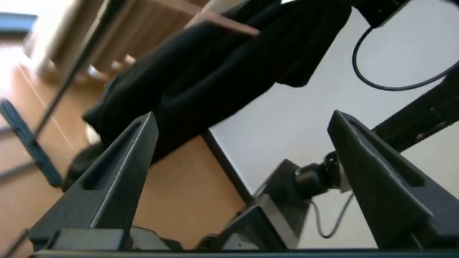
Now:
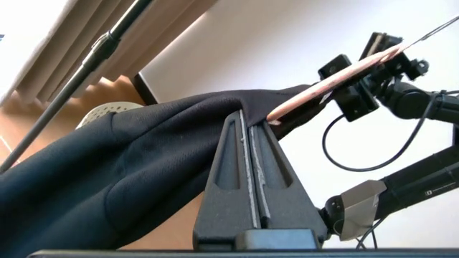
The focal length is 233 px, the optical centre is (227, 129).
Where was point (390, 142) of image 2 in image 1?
hidden
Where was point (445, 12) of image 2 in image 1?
out of view
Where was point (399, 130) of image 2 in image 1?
hidden
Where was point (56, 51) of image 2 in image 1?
[84, 23]
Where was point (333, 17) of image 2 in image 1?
out of view
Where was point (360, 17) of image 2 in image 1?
out of view
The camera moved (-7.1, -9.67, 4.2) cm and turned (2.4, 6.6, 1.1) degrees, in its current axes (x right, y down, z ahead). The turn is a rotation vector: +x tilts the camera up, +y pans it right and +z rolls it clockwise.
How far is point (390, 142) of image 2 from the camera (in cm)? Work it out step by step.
In image 1: hidden, so can't triangulate
Depth ≈ 122.3 cm
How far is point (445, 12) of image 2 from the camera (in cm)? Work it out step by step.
In image 1: out of view, so can't triangulate
Depth ≈ 101.4 cm
